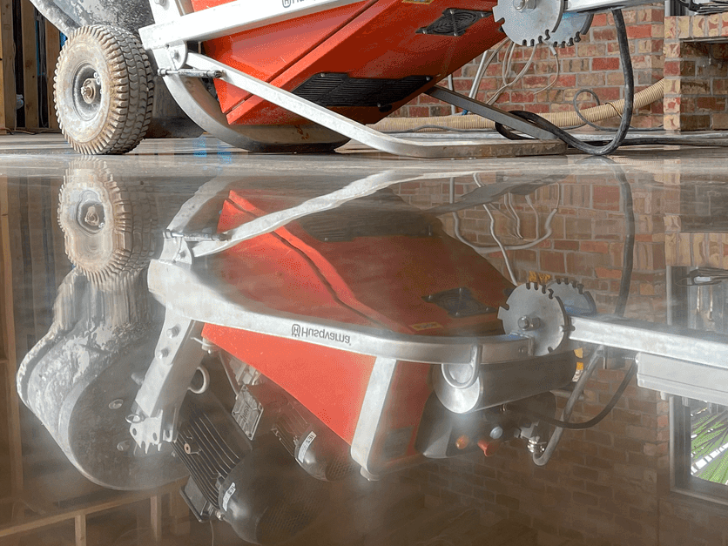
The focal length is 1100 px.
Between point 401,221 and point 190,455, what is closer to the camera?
point 190,455

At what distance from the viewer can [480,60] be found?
7.40 m

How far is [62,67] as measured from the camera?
3570 millimetres

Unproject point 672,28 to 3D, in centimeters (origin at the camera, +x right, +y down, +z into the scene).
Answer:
(155, -123, 531)

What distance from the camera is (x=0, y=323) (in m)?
0.65

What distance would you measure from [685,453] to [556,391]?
0.10 m

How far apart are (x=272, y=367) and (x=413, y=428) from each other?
126 millimetres

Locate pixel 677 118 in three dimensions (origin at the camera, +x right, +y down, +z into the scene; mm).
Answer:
(1593, -782, 5392)

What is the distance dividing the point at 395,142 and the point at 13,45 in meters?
6.56

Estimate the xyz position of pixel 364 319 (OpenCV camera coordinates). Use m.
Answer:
(0.00, 0.02, 0.59)

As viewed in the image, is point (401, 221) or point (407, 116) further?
point (407, 116)

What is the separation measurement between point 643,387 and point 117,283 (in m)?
0.45

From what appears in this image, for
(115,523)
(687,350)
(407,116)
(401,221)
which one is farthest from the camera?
(407,116)

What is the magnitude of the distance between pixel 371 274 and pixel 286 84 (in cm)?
240

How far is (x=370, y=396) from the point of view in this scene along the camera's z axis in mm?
424

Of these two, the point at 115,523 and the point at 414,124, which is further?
the point at 414,124

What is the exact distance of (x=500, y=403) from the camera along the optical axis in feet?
1.34

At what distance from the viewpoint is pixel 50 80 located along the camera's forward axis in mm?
9038

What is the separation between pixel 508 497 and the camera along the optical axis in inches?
11.7

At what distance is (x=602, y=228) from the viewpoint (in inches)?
41.7

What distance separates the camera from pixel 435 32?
9.76 ft

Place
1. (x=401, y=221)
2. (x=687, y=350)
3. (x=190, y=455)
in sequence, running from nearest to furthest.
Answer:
(x=190, y=455)
(x=687, y=350)
(x=401, y=221)

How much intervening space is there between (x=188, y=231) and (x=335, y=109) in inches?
91.6
